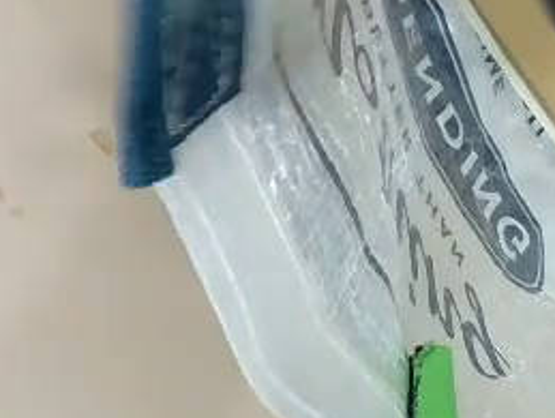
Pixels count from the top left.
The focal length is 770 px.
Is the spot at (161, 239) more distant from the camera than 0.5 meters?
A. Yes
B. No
B. No
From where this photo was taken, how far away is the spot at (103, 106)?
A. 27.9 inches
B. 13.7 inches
B. 13.7 inches
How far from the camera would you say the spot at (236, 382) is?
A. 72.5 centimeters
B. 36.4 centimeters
B. 36.4 centimeters
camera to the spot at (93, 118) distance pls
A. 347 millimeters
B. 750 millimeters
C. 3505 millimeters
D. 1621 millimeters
A. 347 millimeters
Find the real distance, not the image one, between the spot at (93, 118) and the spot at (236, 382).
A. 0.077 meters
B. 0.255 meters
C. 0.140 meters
C. 0.140 meters
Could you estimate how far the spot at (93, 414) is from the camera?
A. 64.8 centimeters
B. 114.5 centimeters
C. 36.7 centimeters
C. 36.7 centimeters
